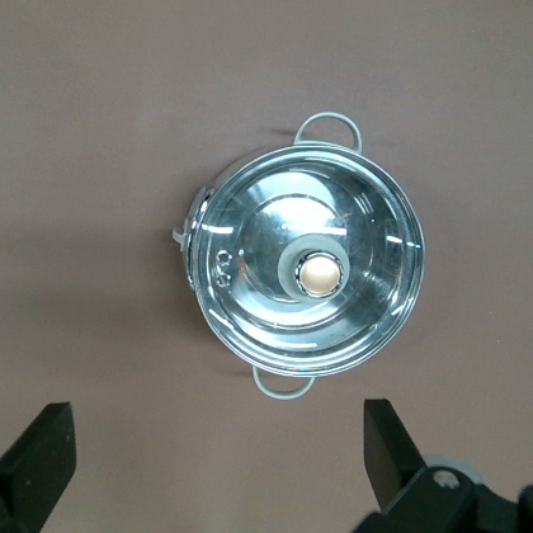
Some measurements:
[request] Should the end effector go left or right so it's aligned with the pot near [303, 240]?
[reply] right
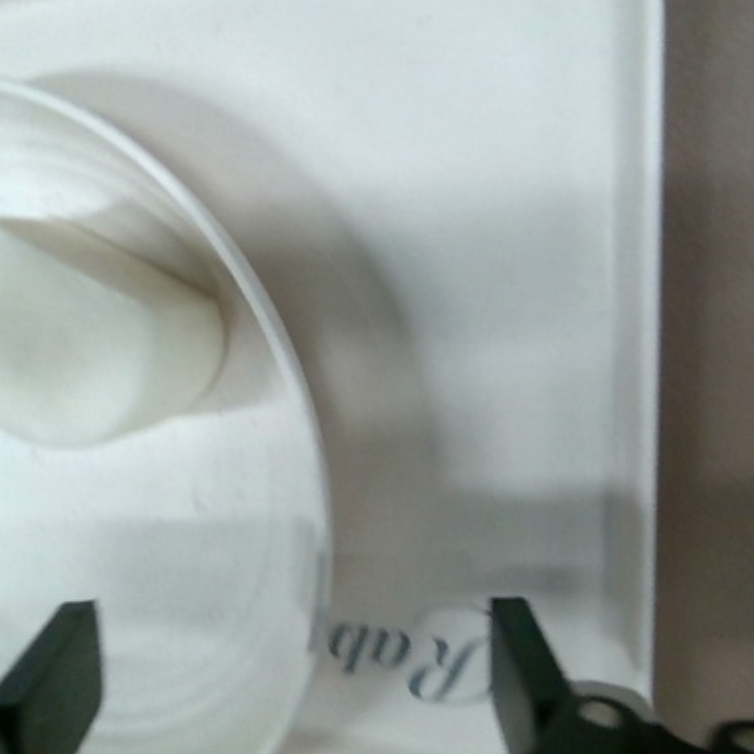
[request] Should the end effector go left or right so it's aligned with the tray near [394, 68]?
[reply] right
